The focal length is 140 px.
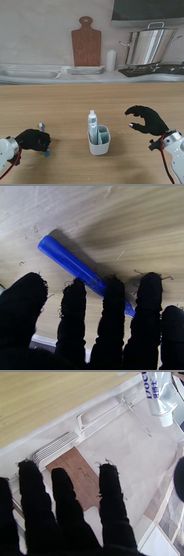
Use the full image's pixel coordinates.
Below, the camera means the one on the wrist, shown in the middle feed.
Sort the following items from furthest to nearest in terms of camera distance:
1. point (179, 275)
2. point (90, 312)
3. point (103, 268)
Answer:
point (90, 312) → point (103, 268) → point (179, 275)

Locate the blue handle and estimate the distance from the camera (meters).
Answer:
(69,261), 0.115 meters

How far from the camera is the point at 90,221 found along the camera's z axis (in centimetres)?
9.2

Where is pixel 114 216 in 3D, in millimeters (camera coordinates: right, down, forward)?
(14, -36, 83)

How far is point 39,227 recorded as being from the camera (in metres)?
0.11

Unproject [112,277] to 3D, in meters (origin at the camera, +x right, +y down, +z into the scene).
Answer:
(0.019, 0.000, 0.128)

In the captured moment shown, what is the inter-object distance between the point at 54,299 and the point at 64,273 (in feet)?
0.30

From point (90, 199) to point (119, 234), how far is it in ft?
0.09

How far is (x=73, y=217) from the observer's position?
0.311ft

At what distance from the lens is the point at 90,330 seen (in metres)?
0.32

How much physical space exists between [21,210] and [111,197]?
70 mm

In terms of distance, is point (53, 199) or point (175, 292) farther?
point (175, 292)

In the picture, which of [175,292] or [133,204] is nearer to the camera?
[133,204]

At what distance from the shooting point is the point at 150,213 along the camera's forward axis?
74 millimetres

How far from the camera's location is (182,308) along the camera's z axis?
0.419ft

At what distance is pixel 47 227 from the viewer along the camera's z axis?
111 mm

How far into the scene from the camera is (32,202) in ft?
0.32

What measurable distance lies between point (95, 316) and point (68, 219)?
0.17m
